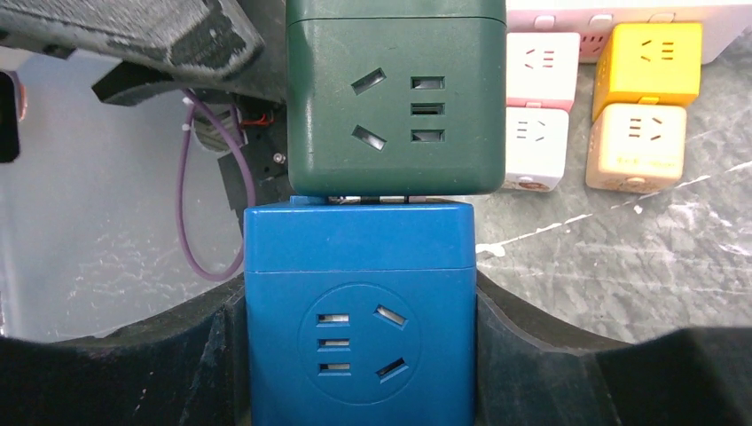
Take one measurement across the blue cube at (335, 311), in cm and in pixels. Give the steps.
Actual size ≈ 5.6 cm
Opposite edges: (247, 311), (474, 311)
Size in the image = 474 - 247 = 227 px
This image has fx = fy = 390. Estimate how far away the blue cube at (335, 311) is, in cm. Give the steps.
Depth = focal length * actual size / size in the image = 390 * 5.6 / 227 = 9.6 cm
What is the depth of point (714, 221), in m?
0.322
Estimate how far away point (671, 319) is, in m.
0.322
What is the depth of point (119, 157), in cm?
49.3
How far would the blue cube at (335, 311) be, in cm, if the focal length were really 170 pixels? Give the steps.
Depth = focal length * actual size / size in the image = 170 * 5.6 / 227 = 4.2 cm
